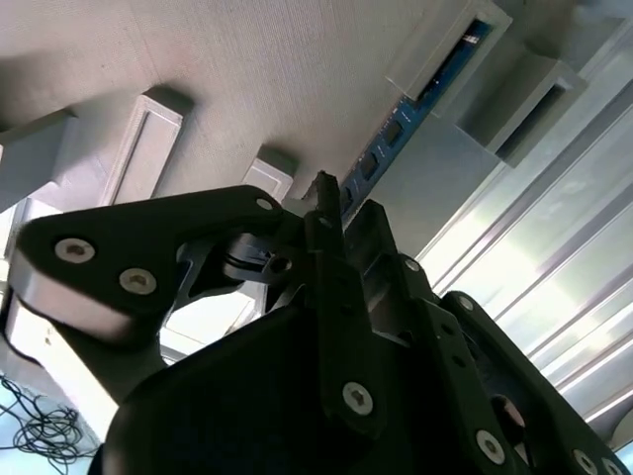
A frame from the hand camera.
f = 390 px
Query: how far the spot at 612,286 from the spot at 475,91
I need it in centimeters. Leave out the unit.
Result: 14.0
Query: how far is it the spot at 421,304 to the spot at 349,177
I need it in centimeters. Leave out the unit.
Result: 7.7
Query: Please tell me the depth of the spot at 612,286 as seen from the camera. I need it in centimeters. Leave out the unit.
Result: 20.7
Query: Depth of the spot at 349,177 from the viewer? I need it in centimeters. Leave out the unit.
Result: 16.4
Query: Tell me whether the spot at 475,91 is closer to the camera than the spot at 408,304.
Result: No.
